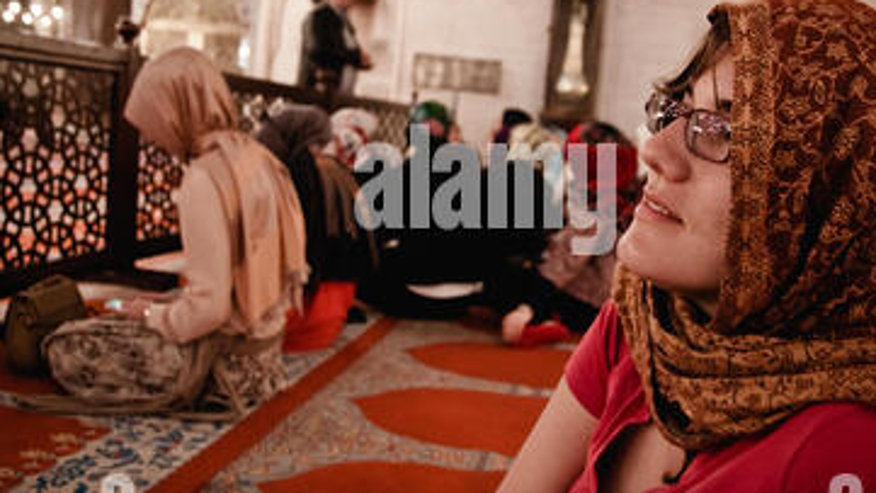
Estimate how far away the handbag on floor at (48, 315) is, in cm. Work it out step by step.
Edges: (75, 281), (8, 365)
Real size ≈ 35.8 cm
Size in pixels = sqrt((75 - 8)^2 + (365 - 281)^2) = 107 px
Focal length ≈ 740 px
Distance = focal length * real size / size in pixels = 740 * 35.8 / 107 = 247.6 cm
